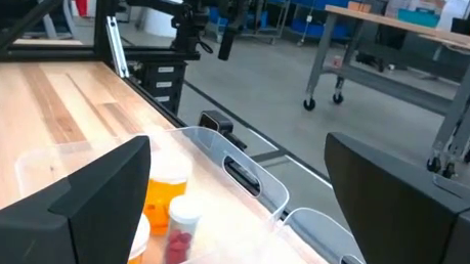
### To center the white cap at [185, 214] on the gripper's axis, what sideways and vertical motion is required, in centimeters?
Left by 2.7 cm, then down by 13.3 cm.

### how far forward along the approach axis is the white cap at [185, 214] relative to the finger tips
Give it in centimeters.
12.6 cm.

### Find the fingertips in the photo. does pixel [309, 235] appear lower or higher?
Lower.

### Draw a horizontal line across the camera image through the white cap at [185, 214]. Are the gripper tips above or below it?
Above.

